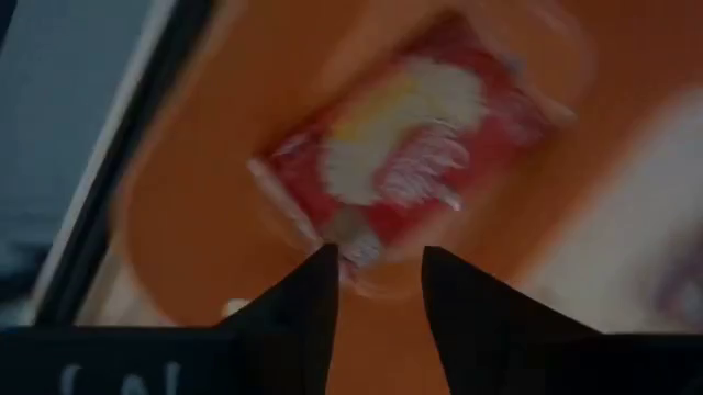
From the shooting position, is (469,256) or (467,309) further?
(469,256)

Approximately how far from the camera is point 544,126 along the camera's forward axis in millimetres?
224

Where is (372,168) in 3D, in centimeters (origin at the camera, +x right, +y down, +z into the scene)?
(1.2, -2.1, 22.8)

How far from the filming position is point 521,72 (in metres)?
0.22

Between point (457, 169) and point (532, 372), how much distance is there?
0.18 meters

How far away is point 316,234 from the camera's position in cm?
23.6

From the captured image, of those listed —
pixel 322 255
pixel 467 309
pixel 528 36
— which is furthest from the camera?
pixel 528 36

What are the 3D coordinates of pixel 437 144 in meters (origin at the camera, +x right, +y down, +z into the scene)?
(0.053, -0.036, 0.226)

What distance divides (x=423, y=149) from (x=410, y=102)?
0.03 meters

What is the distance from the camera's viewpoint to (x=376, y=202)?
0.23 m

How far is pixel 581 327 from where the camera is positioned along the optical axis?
0.06 metres

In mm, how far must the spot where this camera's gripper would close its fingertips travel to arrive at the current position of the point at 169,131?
128

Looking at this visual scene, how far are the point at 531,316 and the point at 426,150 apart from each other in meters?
0.17

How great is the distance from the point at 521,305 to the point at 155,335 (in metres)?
0.06

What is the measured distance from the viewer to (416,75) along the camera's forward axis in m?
0.22

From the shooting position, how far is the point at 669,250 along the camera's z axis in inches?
10.13

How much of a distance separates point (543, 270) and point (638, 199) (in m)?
0.08

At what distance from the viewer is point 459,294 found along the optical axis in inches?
3.07

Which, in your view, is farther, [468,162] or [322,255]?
[468,162]

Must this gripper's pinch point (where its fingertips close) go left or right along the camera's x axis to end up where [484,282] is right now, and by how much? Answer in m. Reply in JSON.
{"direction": "right", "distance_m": 0.018}

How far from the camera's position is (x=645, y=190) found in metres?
0.25

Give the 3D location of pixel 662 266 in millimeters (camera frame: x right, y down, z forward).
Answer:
(228, 48, 259)

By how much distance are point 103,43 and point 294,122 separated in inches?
5.14

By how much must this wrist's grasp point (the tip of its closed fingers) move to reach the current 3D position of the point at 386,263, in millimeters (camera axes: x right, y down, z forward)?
(12, 24, 133)

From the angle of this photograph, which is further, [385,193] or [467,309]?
[385,193]

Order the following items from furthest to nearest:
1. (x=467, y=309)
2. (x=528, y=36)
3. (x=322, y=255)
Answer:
(x=528, y=36) → (x=322, y=255) → (x=467, y=309)

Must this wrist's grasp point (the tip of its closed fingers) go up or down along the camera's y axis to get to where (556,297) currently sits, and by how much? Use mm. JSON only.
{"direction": "down", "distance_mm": 54}
